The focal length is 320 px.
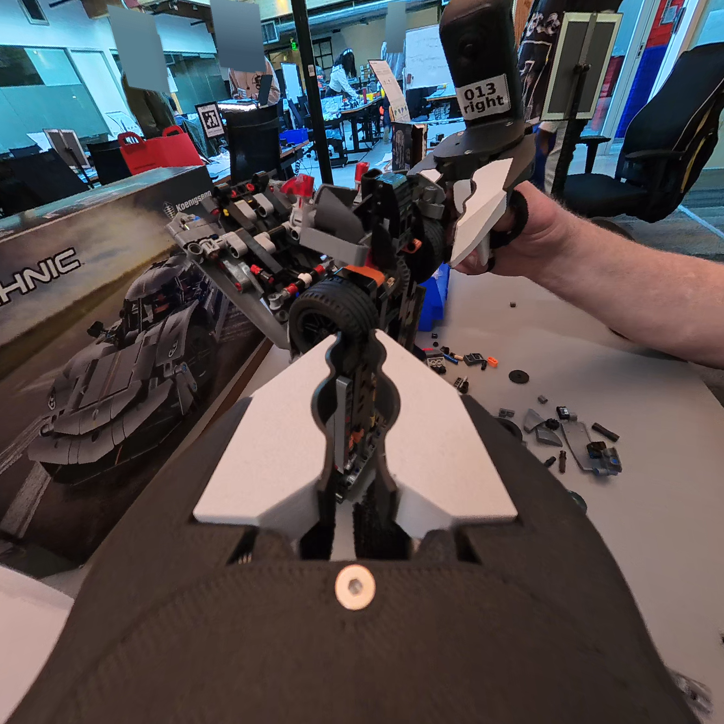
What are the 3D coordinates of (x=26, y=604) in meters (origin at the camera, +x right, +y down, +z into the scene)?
(-0.171, 0.123, 0.157)

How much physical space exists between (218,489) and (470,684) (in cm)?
5.4

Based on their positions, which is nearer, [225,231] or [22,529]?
[225,231]

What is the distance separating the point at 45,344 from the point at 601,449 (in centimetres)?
50.2

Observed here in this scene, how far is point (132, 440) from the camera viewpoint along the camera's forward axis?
13.28 inches

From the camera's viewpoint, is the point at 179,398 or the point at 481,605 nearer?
the point at 481,605

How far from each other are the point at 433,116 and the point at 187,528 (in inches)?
239.24

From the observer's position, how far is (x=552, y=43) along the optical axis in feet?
4.314

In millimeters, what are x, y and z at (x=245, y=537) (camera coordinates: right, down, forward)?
(-22, 33, 60)

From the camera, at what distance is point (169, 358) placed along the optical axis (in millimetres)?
371

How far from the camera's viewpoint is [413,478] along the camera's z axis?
0.230ft

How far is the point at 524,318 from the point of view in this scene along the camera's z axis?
512 mm

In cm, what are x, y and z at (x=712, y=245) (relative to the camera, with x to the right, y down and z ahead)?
(232.5, -77.1, 214.9)

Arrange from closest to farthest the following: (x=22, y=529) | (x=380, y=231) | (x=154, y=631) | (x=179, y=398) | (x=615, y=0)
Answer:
1. (x=154, y=631)
2. (x=380, y=231)
3. (x=22, y=529)
4. (x=179, y=398)
5. (x=615, y=0)

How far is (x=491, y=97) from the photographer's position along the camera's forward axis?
25.7 centimetres

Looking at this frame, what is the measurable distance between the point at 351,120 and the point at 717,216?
465.4 centimetres

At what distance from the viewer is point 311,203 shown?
5.96 inches

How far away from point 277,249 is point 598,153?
5197 mm

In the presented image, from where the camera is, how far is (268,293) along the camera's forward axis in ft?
0.602

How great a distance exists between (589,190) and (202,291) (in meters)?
2.233

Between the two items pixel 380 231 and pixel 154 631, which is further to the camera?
pixel 380 231

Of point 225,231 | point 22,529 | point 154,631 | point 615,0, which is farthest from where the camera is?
point 615,0

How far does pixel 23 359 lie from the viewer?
243 mm
